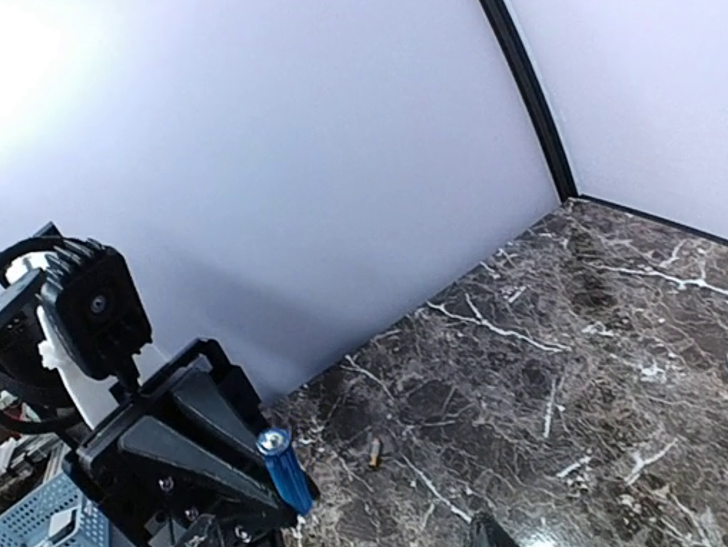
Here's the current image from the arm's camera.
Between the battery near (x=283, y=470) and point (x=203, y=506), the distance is 7.7cm.
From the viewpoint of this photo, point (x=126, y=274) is 17.7cm away.
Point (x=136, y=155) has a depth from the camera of 63.6cm.
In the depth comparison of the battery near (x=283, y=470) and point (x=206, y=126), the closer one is the battery near (x=283, y=470).
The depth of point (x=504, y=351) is 63.1cm.
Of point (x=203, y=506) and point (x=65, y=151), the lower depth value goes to point (x=203, y=506).
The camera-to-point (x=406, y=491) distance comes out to 51.8cm.
